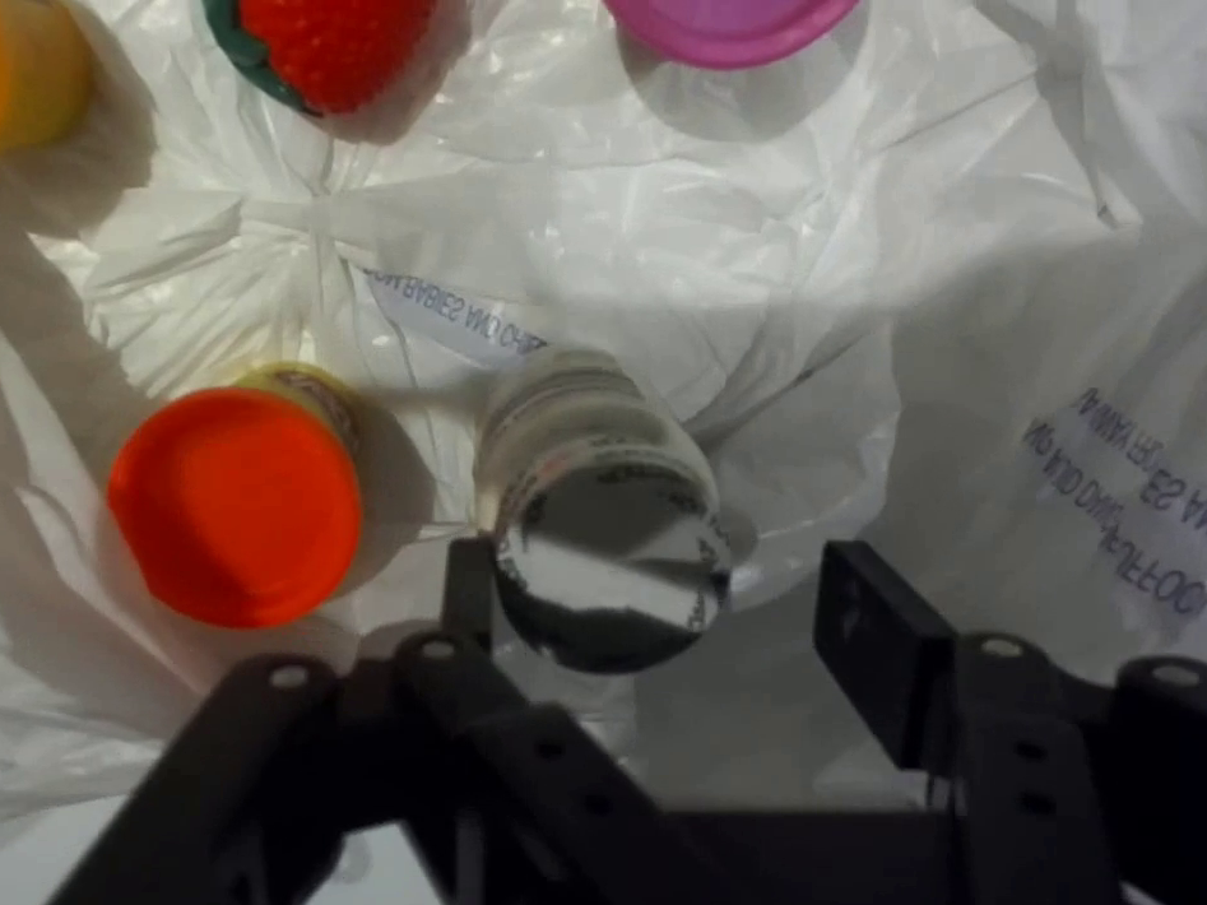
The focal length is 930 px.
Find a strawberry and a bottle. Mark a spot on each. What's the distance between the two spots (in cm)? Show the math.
Strawberry: at (339, 46), depth ~ 17.2 cm
Bottle: at (606, 523), depth ~ 15.0 cm
Difference across the image ~ 9.8 cm
Depth difference = 17.2 - 15.0 = 2.2 cm
Total distance = sqrt(difference across the image**2 + depth difference**2) = sqrt(9.8**2 + 2.2**2) = 10.0 cm
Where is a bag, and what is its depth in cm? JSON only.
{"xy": [1047, 319], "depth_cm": 19.7}
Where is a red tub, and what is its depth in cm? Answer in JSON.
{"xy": [237, 510], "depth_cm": 18.9}
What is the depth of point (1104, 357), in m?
0.181
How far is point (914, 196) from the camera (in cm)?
20.6
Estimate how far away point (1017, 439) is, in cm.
18.9
